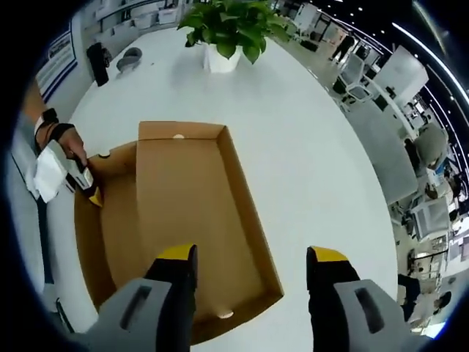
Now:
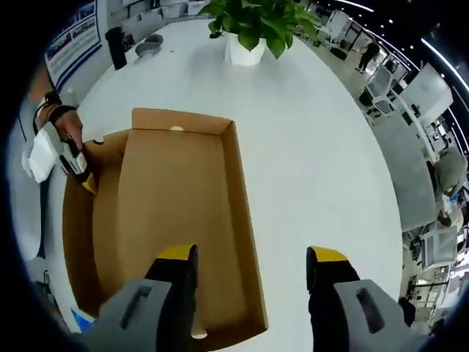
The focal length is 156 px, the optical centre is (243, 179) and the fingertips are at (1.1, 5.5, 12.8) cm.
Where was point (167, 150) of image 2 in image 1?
[174, 156]
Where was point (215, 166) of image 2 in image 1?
[216, 165]
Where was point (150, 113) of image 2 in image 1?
[156, 125]
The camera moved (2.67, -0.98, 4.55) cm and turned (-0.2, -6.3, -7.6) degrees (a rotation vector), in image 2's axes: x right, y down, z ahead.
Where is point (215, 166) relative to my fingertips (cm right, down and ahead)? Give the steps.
Match in image 1: (216, 165)
Lens distortion: small
Corrected for the turn = (216, 165) rotated by (0.2, 6.3, 7.6) degrees = (235, 162)
Parallax in x = 235 - 215 = 20 px
Pixels from centre = 235 - 243 = -8 px
Depth = (focal length * move right - pixels from centre * move ahead) / parallax = (156 * 2.67 - (-8) * 4.55) / 20 = (416.52 - (-36.4)) / 20 = 452.92 / 20 = 22.6 cm
Right of the camera = (x - centre x) * depth / focal length = (215 - 243) * 22.6 / 156 = -4.1 cm
Down from the camera = (y - centre y) * depth / focal length = (166 - 179) * 22.6 / 156 = -1.9 cm
Offset = (right, down, depth) - fingertips = (-4.1, -1.9, 22.6) - (1.1, 5.5, 12.8) = (-5.2, -7.4, 9.8) cm
Is that point where the fingertips would close? no
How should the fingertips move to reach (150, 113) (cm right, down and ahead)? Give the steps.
Match in image 1: (156, 125)
Lens distortion: too large to triangulate
Depth ≈ 17.3 cm
Right of the camera ≈ -12.9 cm
Down from the camera ≈ -9.3 cm
Offset = (right, down, depth) - fingertips = (-12.9, -9.3, 17.3) - (1.1, 5.5, 12.8) = (-14.0, -14.8, 4.5) cm
Is that point where the fingertips would close? no
